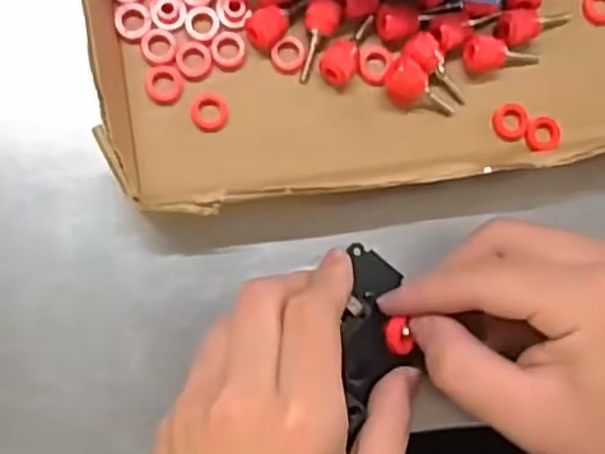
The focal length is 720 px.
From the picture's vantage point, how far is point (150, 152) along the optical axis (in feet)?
1.018

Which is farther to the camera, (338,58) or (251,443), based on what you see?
(338,58)

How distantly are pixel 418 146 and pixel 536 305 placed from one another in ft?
0.334

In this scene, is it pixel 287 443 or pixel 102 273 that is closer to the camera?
pixel 287 443

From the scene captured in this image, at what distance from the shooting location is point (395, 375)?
0.293 metres

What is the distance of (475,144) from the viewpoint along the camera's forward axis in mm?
330

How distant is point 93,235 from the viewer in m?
0.312

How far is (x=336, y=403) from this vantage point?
9.51 inches

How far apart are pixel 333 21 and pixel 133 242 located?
0.130 m

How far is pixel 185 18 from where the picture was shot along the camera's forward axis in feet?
1.022

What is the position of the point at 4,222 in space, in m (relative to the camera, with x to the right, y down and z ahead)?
(-0.129, -0.002, 0.312)

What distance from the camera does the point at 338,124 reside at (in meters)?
0.322

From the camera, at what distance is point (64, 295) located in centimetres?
31.0

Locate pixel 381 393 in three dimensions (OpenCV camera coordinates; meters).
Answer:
(0.031, 0.066, 0.287)

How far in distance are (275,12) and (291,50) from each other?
0.71 inches

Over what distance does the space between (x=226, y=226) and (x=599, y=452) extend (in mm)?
174

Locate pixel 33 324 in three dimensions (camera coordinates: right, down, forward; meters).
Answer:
(-0.115, 0.042, 0.309)

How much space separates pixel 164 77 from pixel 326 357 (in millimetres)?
143

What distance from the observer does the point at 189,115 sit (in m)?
0.313

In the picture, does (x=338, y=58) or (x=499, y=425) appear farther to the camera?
(x=338, y=58)

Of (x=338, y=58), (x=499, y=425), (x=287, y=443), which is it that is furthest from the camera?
(x=338, y=58)

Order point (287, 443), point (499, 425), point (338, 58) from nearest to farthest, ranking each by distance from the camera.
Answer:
point (287, 443) < point (499, 425) < point (338, 58)

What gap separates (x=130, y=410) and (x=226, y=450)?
87mm
